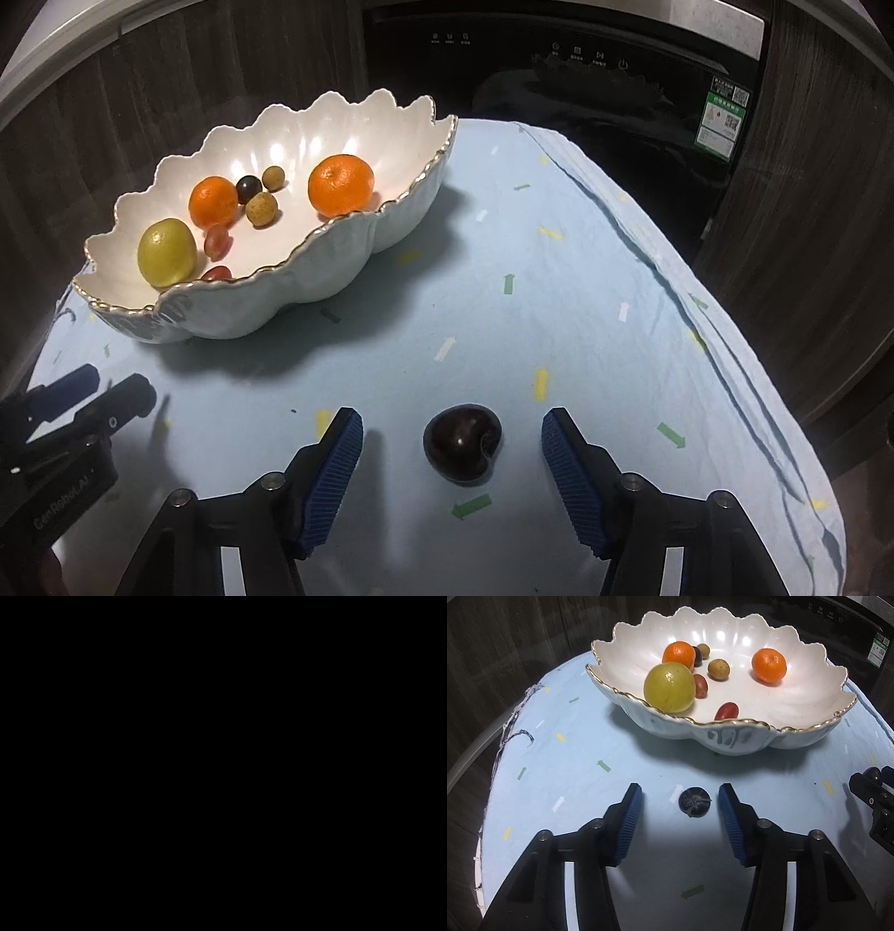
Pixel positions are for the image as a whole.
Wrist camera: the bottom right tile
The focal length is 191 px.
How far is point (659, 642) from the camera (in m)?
0.251
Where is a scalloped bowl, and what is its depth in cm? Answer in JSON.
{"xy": [819, 727], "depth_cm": 8.9}
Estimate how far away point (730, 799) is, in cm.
10.0
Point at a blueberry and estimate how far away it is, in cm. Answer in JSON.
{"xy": [694, 802], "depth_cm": 12.2}
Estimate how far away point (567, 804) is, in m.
0.126
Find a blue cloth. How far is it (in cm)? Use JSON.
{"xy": [564, 764], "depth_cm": 15.1}
